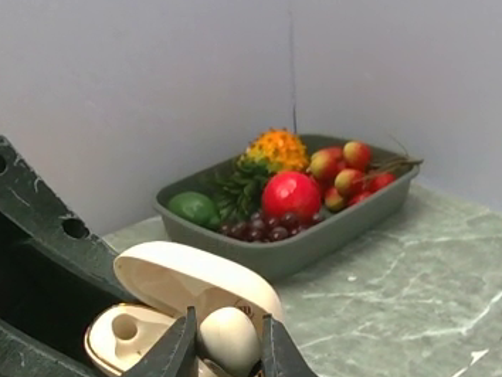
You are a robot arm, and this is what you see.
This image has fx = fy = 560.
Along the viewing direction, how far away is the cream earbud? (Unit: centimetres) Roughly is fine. 13
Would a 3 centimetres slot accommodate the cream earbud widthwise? Yes.
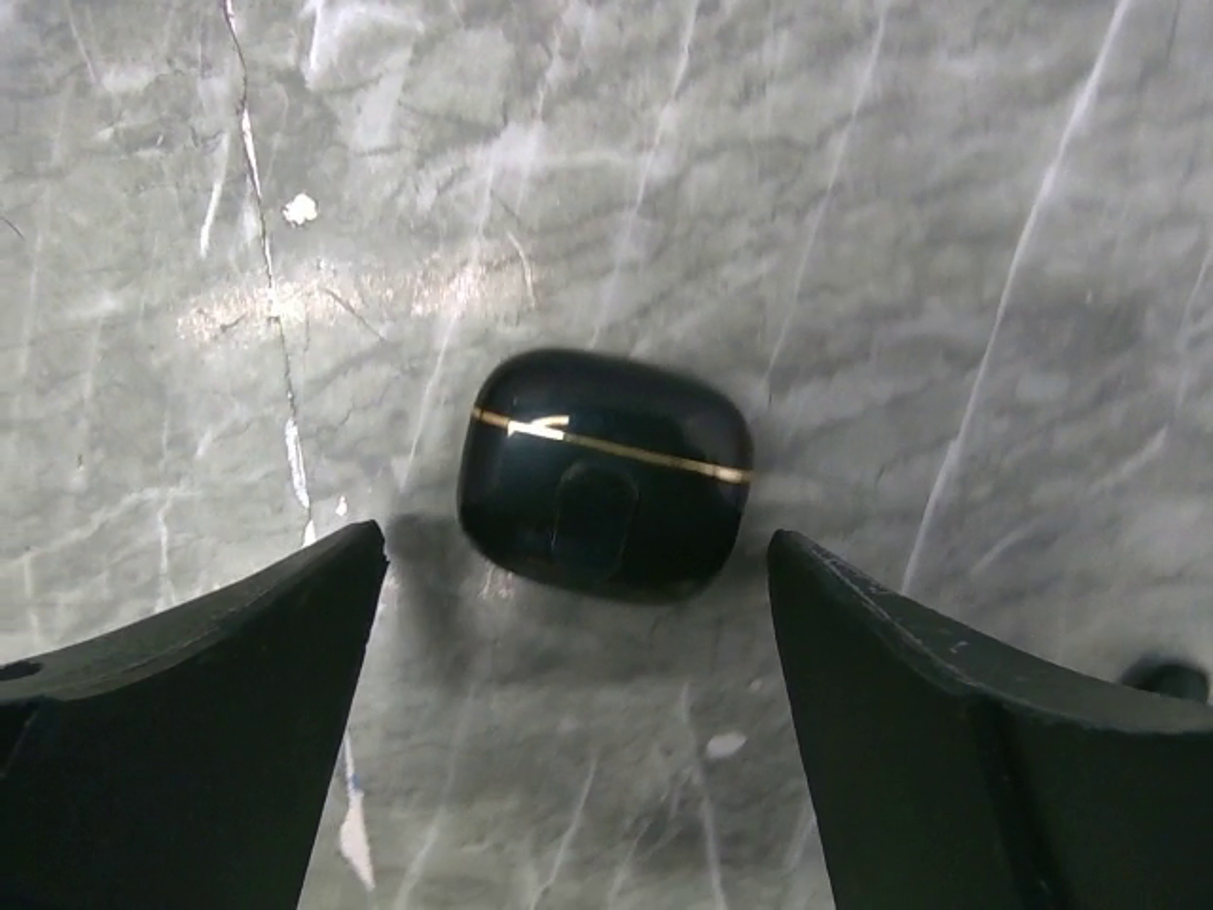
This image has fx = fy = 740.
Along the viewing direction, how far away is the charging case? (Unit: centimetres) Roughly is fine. 13
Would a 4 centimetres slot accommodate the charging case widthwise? No.
